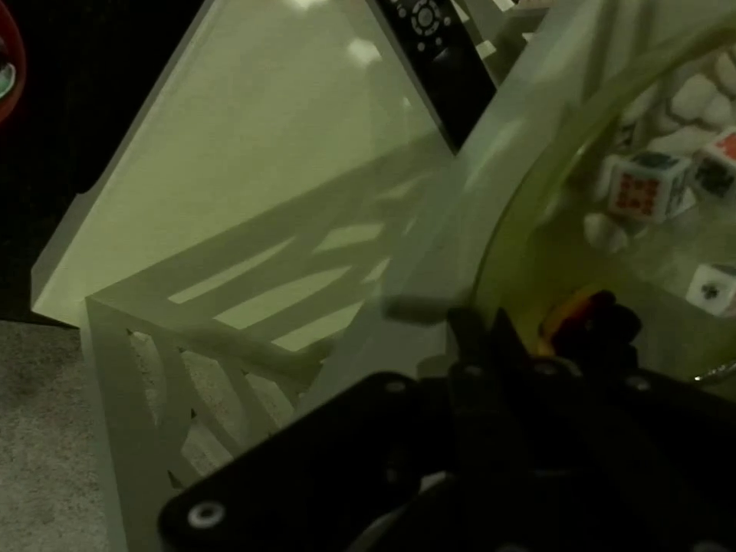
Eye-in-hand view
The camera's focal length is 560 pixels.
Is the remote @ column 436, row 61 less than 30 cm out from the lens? No.
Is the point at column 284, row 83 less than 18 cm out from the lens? No.
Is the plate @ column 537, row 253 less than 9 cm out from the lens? No.
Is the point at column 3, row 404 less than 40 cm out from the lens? No.
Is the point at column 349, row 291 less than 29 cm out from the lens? No.
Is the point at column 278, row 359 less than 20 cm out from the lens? No.
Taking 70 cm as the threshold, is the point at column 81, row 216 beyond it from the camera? No.
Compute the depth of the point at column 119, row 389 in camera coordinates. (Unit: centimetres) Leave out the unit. 33.5
